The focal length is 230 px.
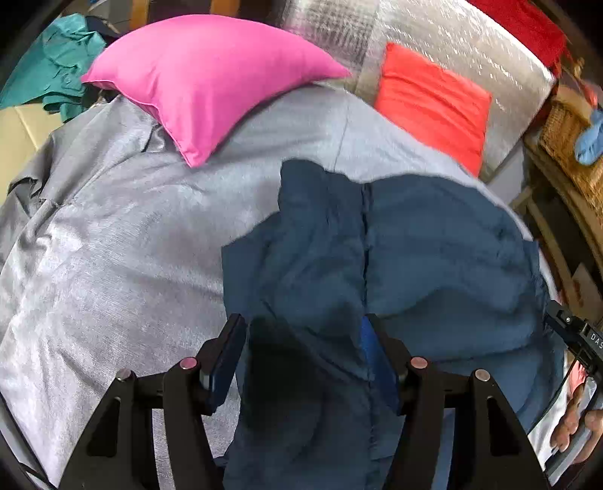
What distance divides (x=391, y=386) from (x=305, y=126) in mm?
376

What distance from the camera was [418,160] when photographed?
40.2 centimetres

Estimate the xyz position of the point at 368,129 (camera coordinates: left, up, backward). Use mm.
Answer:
(-125, 241, -372)

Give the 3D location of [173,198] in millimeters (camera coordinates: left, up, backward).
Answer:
(147, 69, -230)

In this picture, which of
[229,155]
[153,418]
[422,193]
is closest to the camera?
[153,418]

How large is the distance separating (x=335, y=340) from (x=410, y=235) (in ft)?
0.333

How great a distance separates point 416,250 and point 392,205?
0.044 meters

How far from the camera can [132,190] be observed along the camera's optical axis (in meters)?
0.228

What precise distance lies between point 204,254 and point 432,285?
198mm

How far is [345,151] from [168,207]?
0.282 m

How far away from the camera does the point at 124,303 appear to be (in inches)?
6.29

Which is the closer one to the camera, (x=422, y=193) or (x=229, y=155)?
(x=422, y=193)

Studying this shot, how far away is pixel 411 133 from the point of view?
19.71 inches

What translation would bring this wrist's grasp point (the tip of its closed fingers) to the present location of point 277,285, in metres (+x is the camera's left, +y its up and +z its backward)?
(0.015, 0.018, -0.016)

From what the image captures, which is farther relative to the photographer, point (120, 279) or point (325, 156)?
point (325, 156)

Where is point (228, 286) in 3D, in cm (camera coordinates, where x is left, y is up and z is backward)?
(5.0, -1.9, -15.4)

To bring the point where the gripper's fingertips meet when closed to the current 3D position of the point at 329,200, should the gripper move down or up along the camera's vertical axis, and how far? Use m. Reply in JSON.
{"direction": "up", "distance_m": 0.080}

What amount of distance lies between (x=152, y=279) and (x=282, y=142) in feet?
0.898

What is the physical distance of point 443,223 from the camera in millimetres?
174

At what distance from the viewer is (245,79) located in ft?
0.730

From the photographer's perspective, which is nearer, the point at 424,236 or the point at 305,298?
the point at 305,298

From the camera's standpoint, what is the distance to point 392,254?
6.29 inches

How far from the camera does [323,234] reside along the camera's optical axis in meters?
0.161

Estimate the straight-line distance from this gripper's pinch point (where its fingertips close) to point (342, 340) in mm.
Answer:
27

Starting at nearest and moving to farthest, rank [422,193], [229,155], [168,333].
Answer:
[168,333] → [422,193] → [229,155]

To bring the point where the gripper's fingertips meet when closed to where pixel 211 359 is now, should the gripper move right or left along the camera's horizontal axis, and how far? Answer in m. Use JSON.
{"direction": "left", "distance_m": 0.033}

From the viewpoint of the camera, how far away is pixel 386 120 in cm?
43.2
